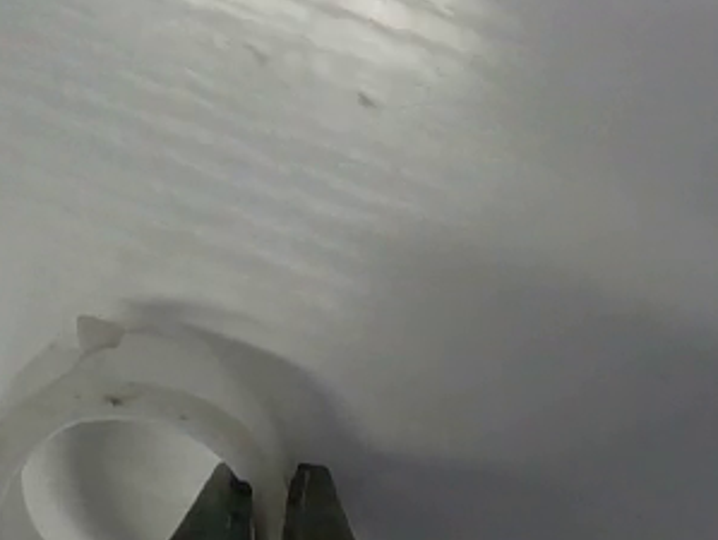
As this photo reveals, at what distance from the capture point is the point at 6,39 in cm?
14.0

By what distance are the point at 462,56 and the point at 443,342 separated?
0.130ft

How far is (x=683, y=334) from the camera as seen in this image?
0.131 metres

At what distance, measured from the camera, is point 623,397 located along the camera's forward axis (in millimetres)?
134

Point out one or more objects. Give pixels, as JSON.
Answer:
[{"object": "clear tape ring", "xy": [39, 495]}]

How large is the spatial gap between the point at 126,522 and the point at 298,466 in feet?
0.122

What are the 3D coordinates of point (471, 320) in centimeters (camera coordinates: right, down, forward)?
(1.6, 0.7, 13.6)

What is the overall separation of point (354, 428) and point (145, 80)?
0.060m

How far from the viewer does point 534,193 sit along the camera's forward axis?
0.428 ft

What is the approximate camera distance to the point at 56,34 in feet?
0.455

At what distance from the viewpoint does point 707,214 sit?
0.417 feet

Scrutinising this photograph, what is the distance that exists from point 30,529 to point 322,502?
0.063 metres

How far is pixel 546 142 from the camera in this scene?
12.9 cm

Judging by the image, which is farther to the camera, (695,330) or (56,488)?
(56,488)

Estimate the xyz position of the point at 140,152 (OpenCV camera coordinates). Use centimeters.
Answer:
(-3.2, -1.7, 14.0)

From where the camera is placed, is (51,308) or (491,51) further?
(51,308)

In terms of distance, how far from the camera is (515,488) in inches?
5.52
